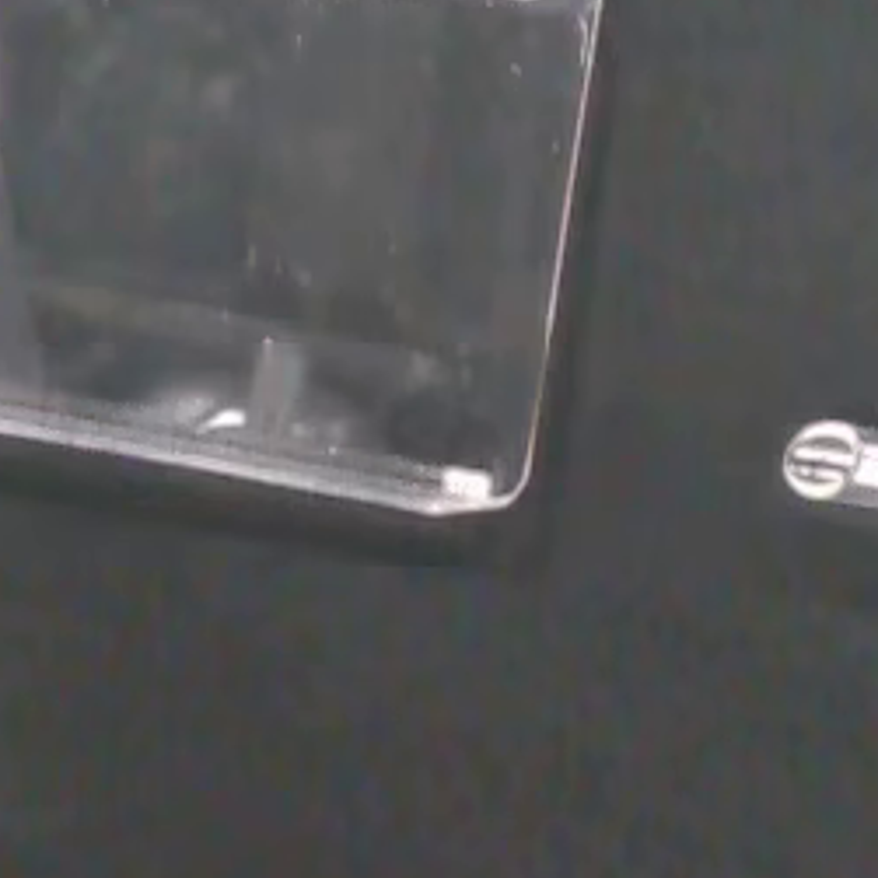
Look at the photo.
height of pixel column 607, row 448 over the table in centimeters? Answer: 0.0
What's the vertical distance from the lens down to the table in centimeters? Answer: 31.2
